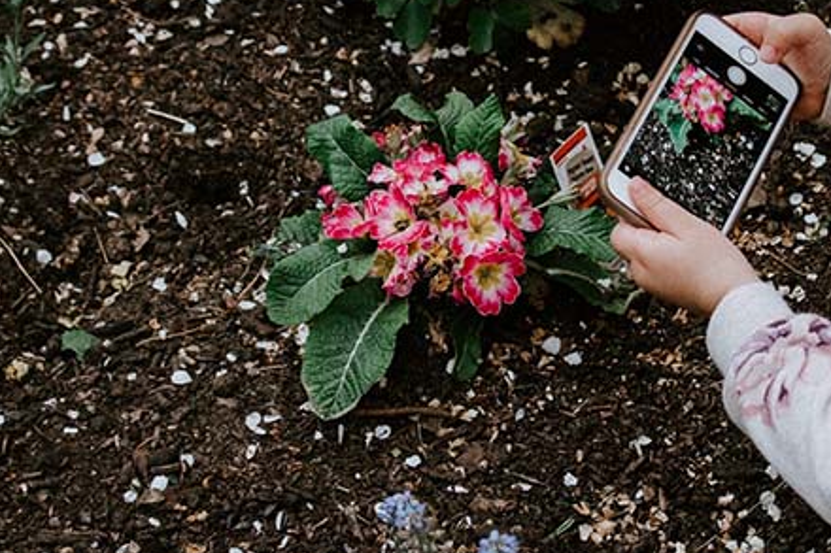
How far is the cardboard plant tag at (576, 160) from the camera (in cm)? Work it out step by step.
Edge pixels: (579, 125), (594, 204)
True size ≈ 10.8 cm
Apparent size = √((594 − 579)² + (204 − 125)²) = 80 px
Focal length ≈ 1770 px
Depth = focal length × true size ÷ apparent size = 1770 × 10.8 ÷ 80 = 238.9 cm
